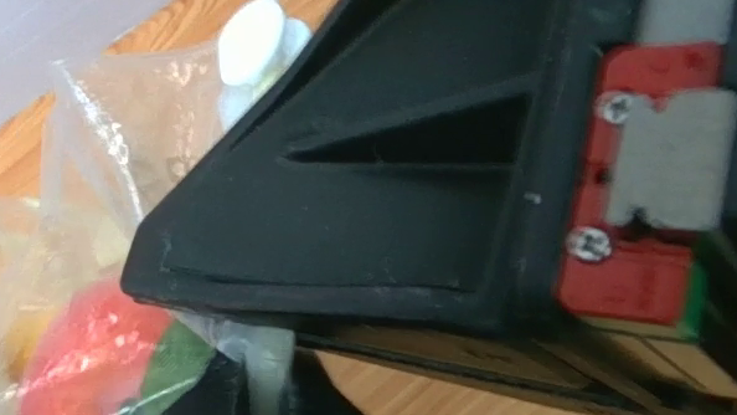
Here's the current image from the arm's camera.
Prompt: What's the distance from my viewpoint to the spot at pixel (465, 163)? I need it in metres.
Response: 0.095

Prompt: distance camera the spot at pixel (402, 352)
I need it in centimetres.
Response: 10.3

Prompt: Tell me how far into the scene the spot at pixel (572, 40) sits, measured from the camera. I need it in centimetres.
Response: 6.6

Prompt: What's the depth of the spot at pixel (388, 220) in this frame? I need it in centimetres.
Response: 9.8

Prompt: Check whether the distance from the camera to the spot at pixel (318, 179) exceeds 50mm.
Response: yes

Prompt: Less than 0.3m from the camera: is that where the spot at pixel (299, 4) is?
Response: no

